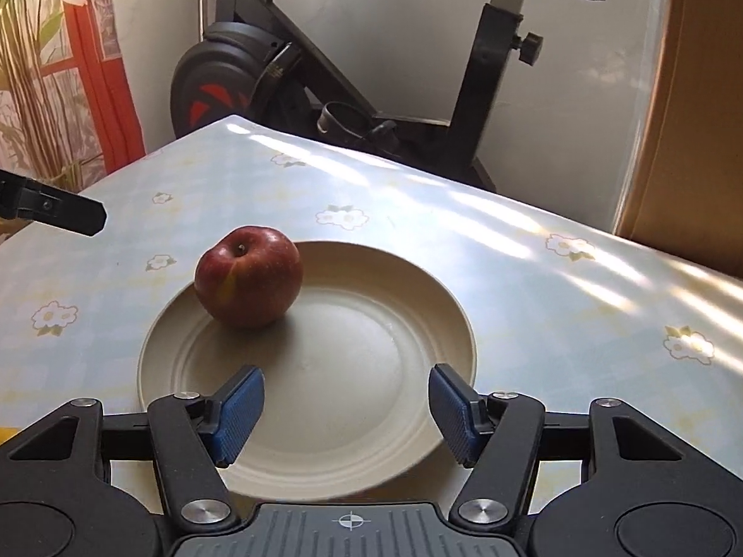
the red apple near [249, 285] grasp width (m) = 0.068
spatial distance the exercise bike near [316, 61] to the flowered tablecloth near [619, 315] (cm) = 76.4
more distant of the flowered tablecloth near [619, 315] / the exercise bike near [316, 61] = exercise bike
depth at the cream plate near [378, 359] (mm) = 283
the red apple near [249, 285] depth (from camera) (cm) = 27.4
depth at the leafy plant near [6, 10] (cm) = 53.6
